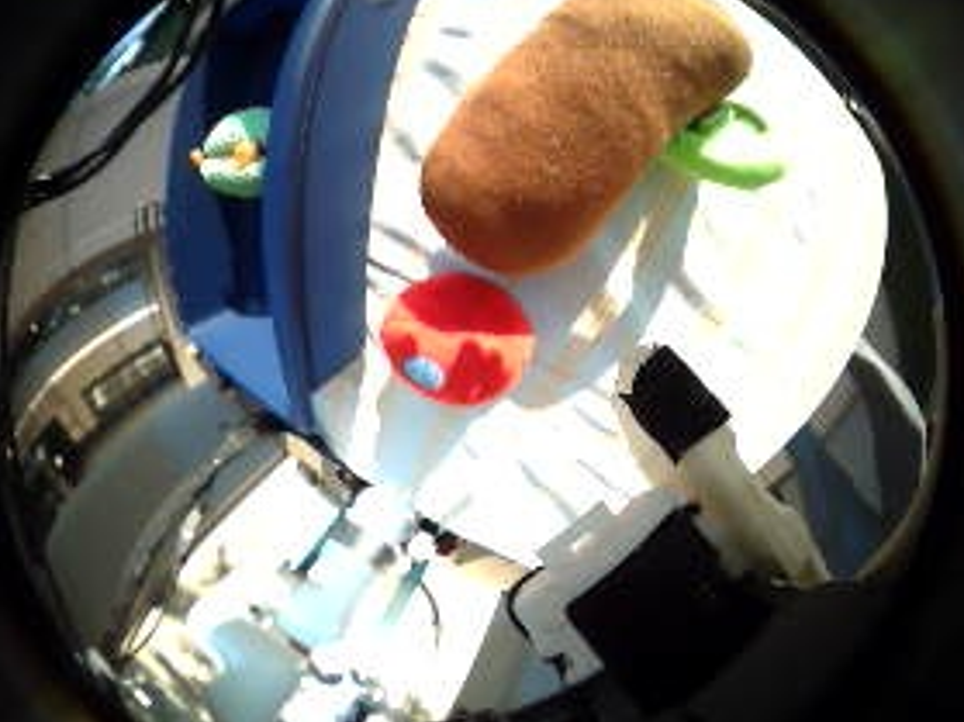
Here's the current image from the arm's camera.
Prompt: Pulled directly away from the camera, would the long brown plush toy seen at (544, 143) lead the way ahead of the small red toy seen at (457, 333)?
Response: No.

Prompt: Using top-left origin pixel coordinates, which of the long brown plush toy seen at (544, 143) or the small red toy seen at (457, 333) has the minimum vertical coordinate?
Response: The long brown plush toy.

